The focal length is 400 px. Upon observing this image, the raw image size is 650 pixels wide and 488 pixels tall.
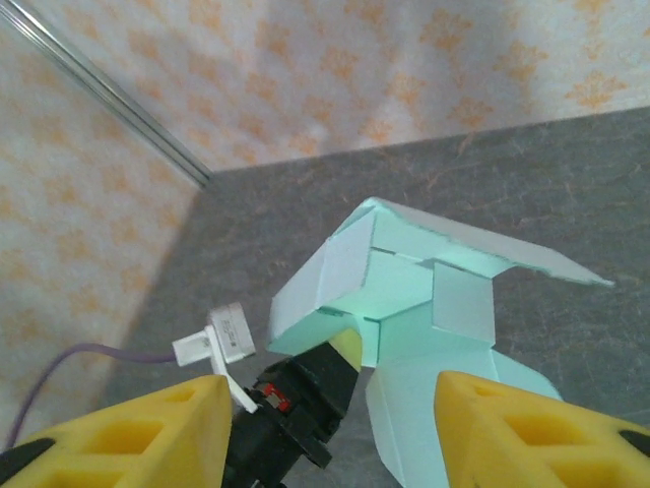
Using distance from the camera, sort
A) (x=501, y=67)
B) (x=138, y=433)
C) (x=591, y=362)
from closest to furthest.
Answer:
(x=138, y=433) → (x=591, y=362) → (x=501, y=67)

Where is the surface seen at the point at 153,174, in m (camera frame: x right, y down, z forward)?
(-0.351, -0.133, 0.791)

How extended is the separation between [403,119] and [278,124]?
0.215 metres

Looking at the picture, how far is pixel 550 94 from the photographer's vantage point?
0.479m

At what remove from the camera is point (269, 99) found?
24.67 inches

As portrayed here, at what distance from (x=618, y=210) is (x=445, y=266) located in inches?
12.36

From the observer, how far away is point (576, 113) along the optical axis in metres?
0.490

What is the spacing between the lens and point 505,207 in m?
0.477

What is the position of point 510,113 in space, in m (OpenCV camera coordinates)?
(0.238, -0.167, 0.518)

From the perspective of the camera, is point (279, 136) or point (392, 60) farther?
point (279, 136)

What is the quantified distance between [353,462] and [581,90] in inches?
19.39

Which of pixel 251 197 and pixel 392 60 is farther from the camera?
pixel 251 197

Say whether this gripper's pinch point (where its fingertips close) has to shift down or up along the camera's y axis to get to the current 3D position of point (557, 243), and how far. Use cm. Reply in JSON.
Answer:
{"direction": "up", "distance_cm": 3.2}

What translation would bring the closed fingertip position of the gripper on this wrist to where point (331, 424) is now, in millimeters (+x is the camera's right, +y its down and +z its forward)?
(1, 102, 202)

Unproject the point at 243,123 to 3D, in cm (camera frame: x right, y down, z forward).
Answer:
(-15.1, -20.7, 69.9)

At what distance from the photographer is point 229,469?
0.854 ft

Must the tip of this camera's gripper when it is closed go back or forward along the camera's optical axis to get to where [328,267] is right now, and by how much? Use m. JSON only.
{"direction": "forward", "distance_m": 0.106}

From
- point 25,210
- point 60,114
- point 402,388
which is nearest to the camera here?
point 402,388

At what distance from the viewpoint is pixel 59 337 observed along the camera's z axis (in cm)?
64.9

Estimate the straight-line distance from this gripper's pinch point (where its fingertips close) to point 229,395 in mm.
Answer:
24

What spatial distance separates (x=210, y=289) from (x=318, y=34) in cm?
42.7

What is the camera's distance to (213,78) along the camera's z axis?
62.2cm

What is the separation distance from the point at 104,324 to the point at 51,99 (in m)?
0.390

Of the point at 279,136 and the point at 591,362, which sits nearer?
the point at 591,362

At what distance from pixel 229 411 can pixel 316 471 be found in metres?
0.393

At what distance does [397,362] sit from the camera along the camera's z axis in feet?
1.023

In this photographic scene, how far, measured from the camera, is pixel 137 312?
2.492 ft
